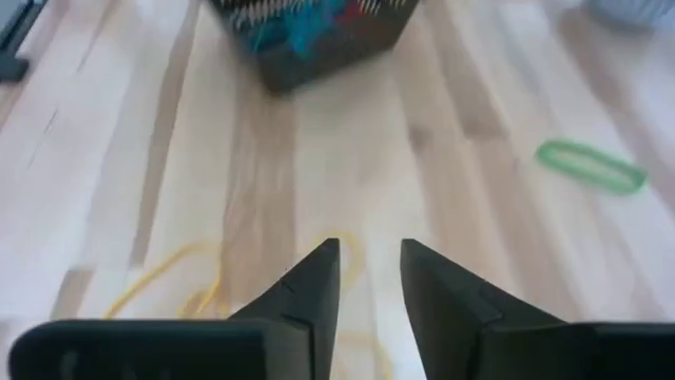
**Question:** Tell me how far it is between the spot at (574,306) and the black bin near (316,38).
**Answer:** Around 24.4 cm.

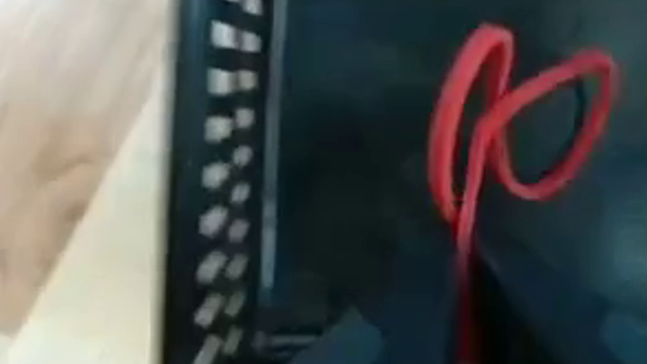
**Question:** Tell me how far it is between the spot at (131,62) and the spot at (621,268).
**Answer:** Around 11.8 cm.

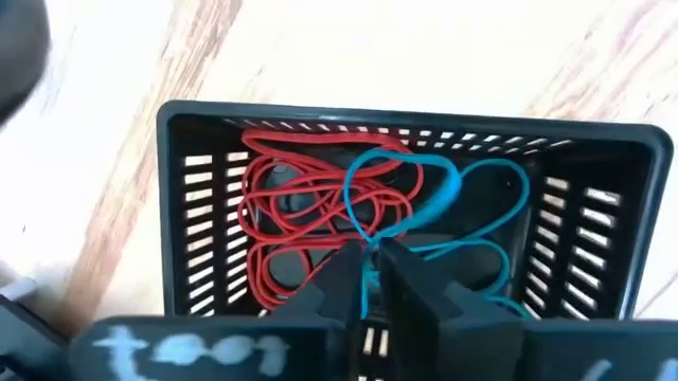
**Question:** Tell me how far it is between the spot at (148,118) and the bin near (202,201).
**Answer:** Around 7.5 cm.

